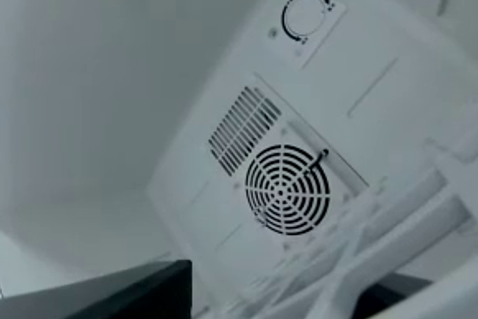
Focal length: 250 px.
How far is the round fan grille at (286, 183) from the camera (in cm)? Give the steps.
True size ≈ 8.1 cm
Edge pixels: (276, 143), (299, 234)
Size in pixels = √((299 − 276)² + (234 − 143)²) = 94 px
Distance = focal length × true size / size in pixels = 250 × 8.1 / 94 = 21.5 cm
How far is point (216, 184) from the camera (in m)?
0.261
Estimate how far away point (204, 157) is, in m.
0.266
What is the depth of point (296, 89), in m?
0.205
